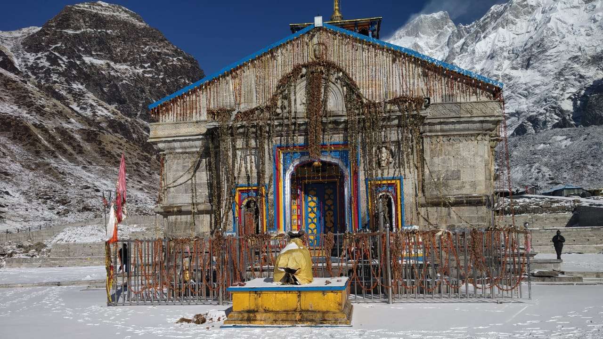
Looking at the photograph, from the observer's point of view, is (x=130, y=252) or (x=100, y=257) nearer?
(x=130, y=252)

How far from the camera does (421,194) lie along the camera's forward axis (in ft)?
61.0

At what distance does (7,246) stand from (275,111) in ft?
85.1

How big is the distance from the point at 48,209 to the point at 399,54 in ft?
161

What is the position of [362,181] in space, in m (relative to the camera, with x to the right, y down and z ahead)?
(2.10, 0.41, 18.70)

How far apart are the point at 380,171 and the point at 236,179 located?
16.8 feet

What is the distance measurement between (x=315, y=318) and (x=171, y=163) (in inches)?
470

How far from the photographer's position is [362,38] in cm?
1970

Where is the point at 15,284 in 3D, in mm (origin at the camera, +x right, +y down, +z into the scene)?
(-10509, 4229, 19953)

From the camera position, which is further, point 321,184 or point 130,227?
point 130,227

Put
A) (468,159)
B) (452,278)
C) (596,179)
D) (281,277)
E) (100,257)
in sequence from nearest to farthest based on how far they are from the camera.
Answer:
1. (281,277)
2. (452,278)
3. (468,159)
4. (100,257)
5. (596,179)

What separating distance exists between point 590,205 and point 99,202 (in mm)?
49074

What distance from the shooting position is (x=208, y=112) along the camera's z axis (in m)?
20.0

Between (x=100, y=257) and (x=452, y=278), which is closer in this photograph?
(x=452, y=278)

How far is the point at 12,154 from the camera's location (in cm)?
6756

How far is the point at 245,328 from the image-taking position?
1007cm

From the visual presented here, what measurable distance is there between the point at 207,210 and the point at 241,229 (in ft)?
5.51

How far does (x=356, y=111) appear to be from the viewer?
19078 millimetres

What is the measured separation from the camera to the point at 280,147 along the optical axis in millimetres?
19359

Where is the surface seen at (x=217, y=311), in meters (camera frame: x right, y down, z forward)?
(-1.75, 2.98, 11.38)

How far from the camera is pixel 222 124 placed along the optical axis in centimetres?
1928

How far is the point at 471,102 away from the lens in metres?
18.7

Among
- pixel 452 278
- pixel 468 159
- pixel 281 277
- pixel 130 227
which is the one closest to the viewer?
pixel 281 277
